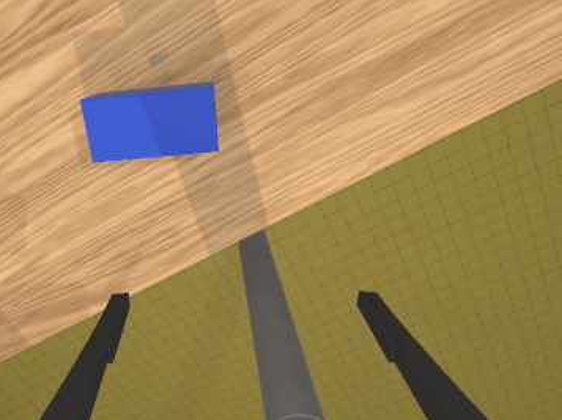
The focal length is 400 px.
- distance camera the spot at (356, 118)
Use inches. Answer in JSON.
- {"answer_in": 18.2}
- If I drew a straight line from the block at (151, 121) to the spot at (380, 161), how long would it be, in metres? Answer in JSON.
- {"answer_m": 0.257}
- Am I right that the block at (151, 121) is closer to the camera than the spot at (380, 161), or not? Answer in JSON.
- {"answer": true}
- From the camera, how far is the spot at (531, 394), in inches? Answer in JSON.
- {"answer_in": 69.3}
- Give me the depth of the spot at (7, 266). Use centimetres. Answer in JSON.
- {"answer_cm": 44.5}
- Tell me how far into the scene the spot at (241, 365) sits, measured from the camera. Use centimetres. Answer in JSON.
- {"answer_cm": 150.5}
